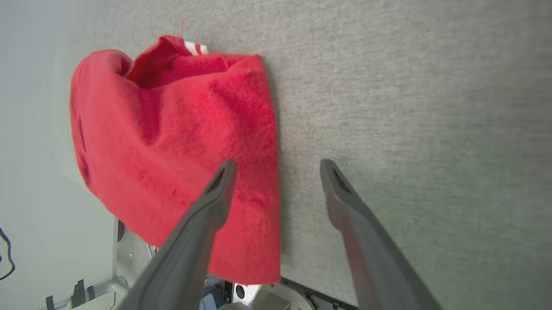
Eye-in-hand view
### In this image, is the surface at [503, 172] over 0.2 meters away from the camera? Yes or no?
No

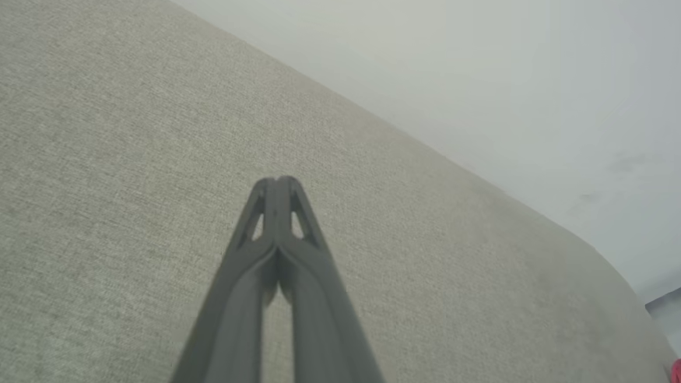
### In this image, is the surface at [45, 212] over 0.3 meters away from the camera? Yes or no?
No

